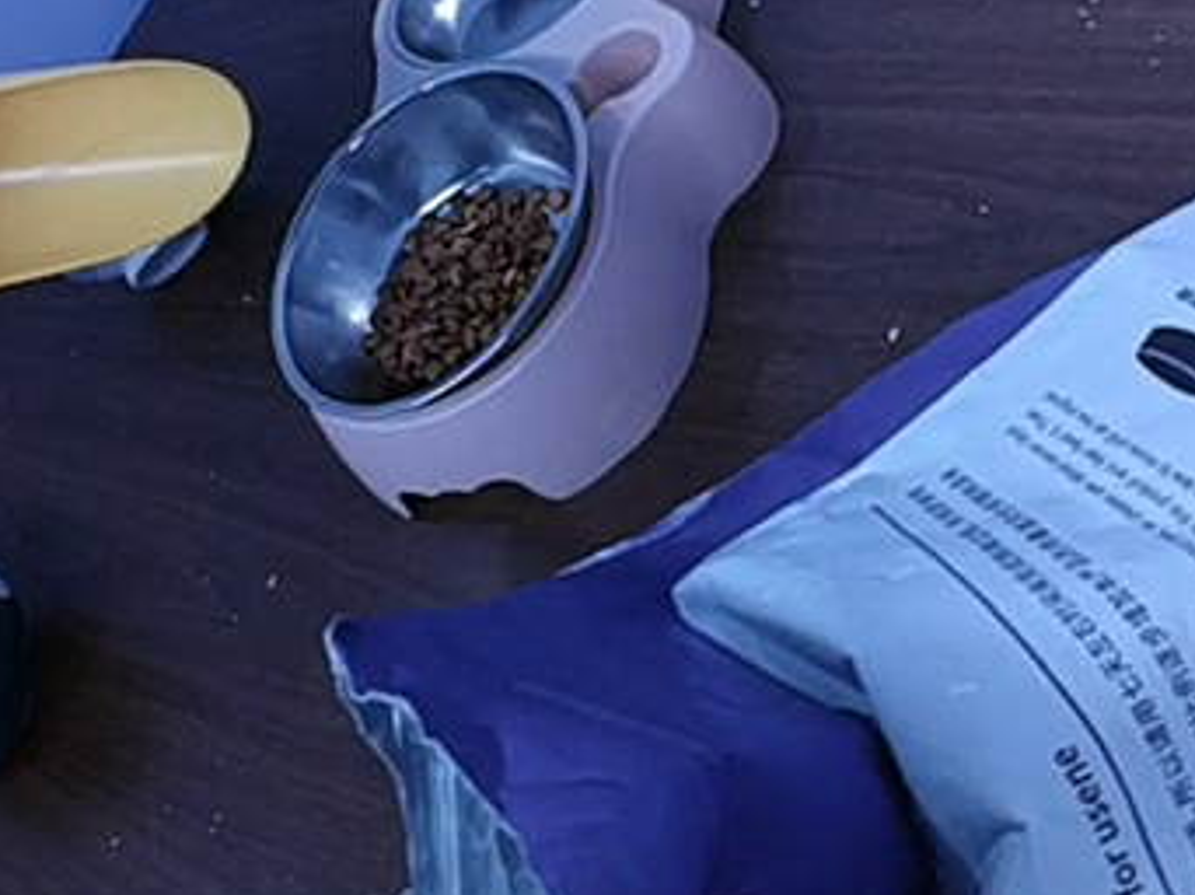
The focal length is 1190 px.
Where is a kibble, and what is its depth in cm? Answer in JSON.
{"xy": [473, 256], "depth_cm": 42.1}
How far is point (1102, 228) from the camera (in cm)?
36.3
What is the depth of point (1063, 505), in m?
0.131
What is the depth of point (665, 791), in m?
0.093
